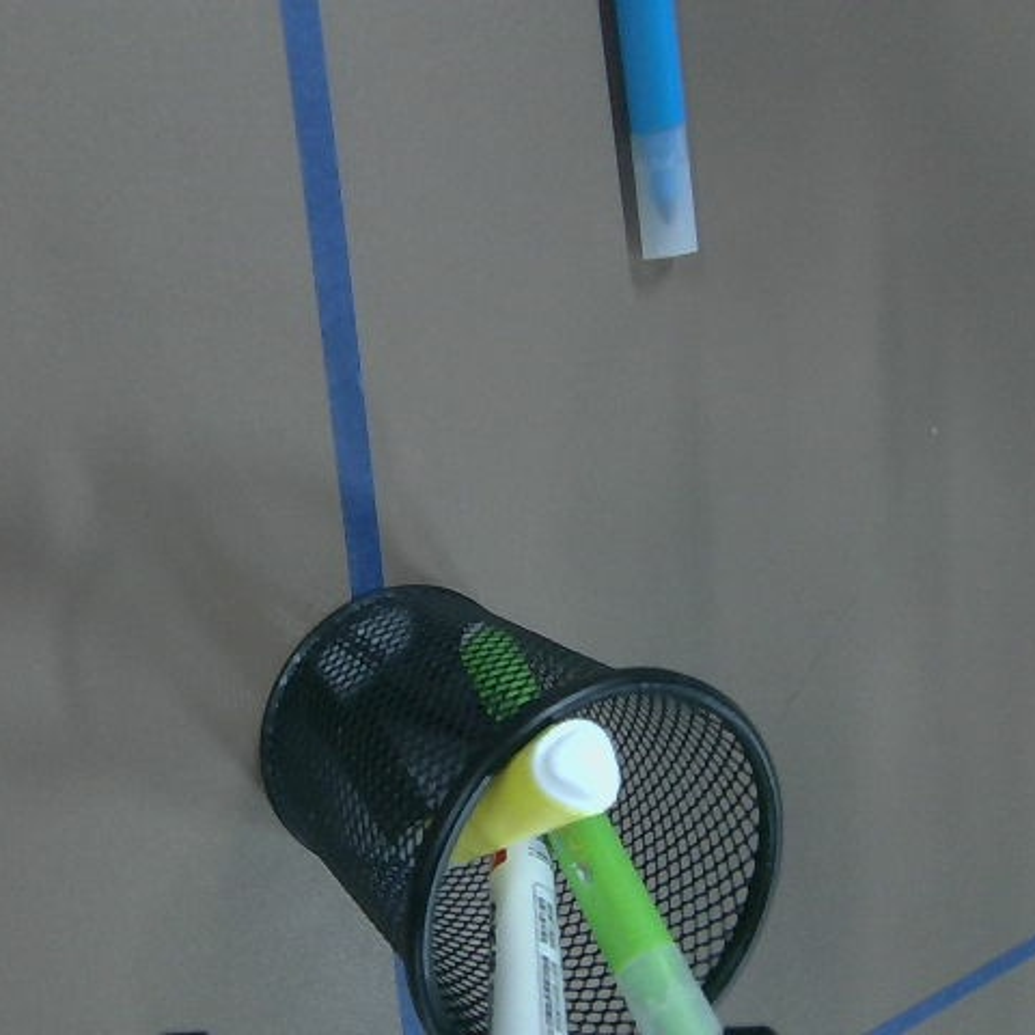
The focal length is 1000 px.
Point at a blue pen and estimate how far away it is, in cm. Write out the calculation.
Position in the image: (652, 54)
Edges: (631, 130), (684, 124)
Apparent span = sqrt((684 - 631)^2 + (130 - 124)^2) = 53 px
Real span: about 1.4 cm
Depth = focal length * real span / apparent span = 1000 * 1.4 / 53 = 26.4 cm
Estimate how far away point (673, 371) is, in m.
0.30
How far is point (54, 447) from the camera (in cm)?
23.0
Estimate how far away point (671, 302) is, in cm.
30.0
